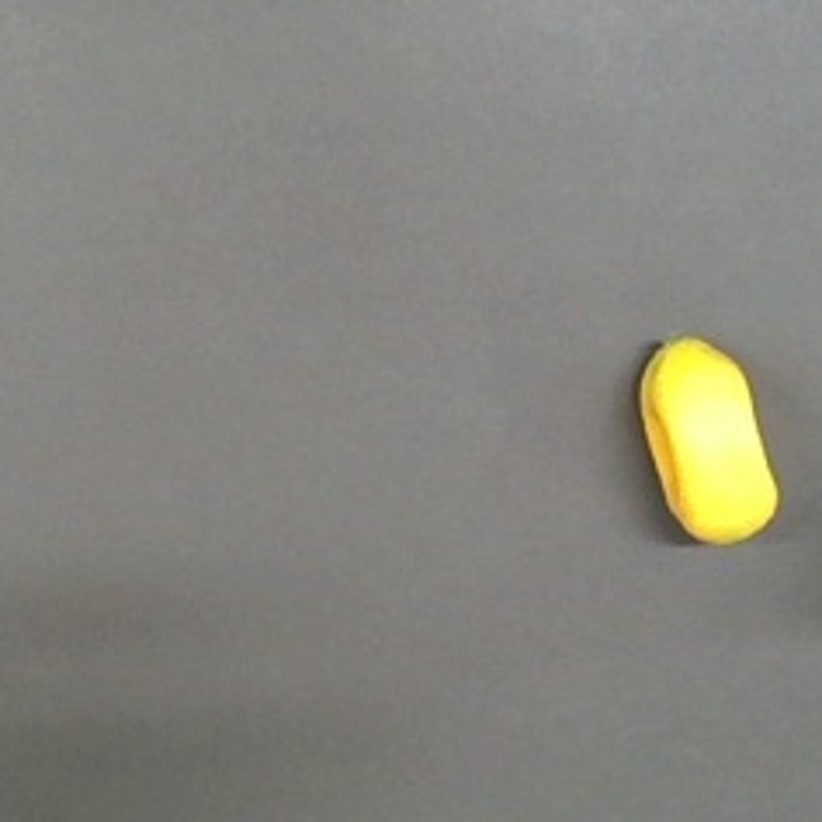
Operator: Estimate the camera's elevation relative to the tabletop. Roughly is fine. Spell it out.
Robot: five hundred seventy-two millimetres
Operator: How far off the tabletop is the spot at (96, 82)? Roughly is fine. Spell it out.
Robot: zero millimetres
